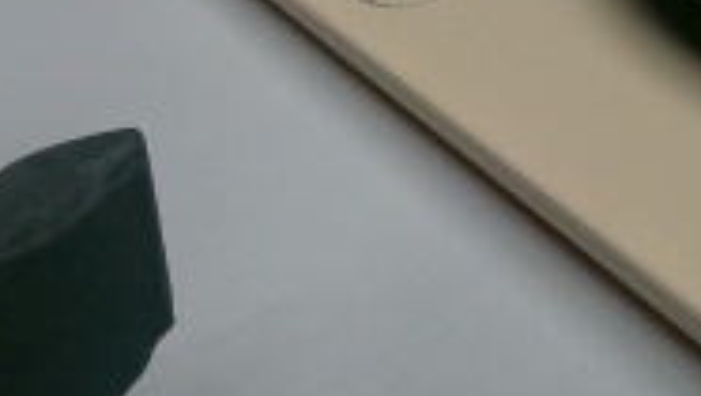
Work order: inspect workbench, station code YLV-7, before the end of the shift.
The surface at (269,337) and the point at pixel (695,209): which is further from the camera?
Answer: the point at pixel (695,209)
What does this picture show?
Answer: A close-up of a pale grey surface with part of a flat, straight-edged item at the upper right and a dark object with a slanted top at the lower left.
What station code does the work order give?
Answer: YLV-7
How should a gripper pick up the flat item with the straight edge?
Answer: Grip it gently by its edge.
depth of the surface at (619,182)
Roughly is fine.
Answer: 19 centimeters
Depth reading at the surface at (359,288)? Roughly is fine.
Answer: 16 centimeters
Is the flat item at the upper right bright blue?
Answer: No, it's beige.
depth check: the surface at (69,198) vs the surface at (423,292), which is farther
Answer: the surface at (423,292)
